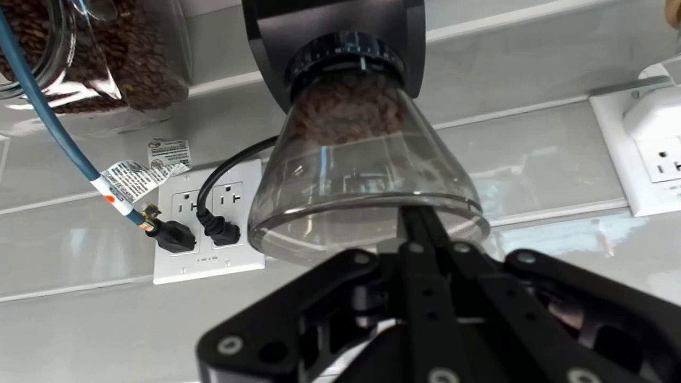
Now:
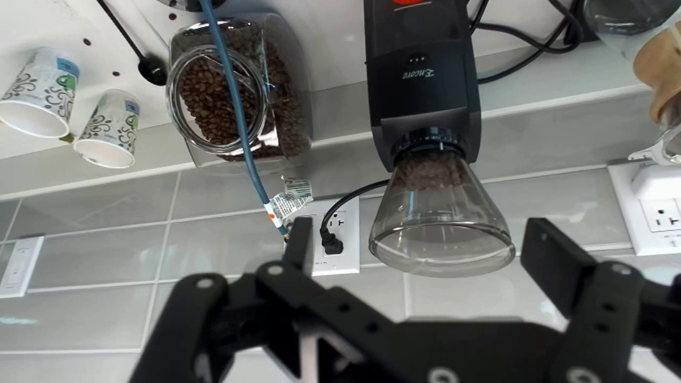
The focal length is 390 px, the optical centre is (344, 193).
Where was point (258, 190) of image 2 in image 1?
[74, 158]
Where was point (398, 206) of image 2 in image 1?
[295, 169]
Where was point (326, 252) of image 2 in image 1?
[216, 243]
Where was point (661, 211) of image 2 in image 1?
[663, 154]
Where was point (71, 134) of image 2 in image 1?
out of view
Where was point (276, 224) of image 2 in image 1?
[122, 210]
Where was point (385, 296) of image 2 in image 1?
hidden
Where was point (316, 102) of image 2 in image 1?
[195, 32]
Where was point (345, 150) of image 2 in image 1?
[240, 96]
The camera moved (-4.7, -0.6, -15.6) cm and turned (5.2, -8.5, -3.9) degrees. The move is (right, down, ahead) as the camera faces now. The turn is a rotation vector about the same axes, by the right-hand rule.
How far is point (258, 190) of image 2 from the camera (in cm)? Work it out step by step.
Match in image 1: (74, 158)
Lens distortion: small
Without the rotation = (74, 158) rotated by (-5.2, 8.5, 3.9) degrees = (155, 180)
Disparity in x = 155 - 258 = -103 px
Pixels from centre = 155 - 344 = -189 px
Depth = (focal length * move right - pixels from centre * move ahead) / disparity = (390 * (-4.7) - (-189) * (-15.6)) / (-103) = (-1833 - 2948.4) / (-103) = -4781.4 / (-103) = 46.4 cm
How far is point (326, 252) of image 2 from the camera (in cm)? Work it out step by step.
Match in image 1: (216, 243)
Lens distortion: small
Without the rotation = (216, 243) rotated by (-5.2, 8.5, 3.9) degrees = (272, 270)
Disparity in x = 272 - 326 = -54 px
Pixels from centre = 272 - 344 = -72 px
Depth = (focal length * move right - pixels from centre * move ahead) / disparity = (390 * (-4.7) - (-72) * (-15.6)) / (-54) = (-1833 - 1123.2) / (-54) = -2956.2 / (-54) = 54.7 cm
